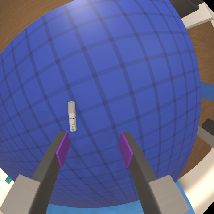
[request] Please tell me the depth of the battery located at [72, 115] as seen from the camera. Give it in cm. Round it. Leave out the unit.
[reply] 12
[request] How far does the spot at pixel [74, 17] lie from the point of view of this shot (cm)? Round it. Leave out the unit.
[reply] 9
[request] what is distance of the spot at pixel [195, 81] to the camera
Give it in cm. Round it. Leave out the unit.
[reply] 14
[request] Distance from camera to the spot at pixel [176, 145] minus distance to the spot at pixel [136, 100]: what is it (cm)? Round it. Leave out the unit.
[reply] 5
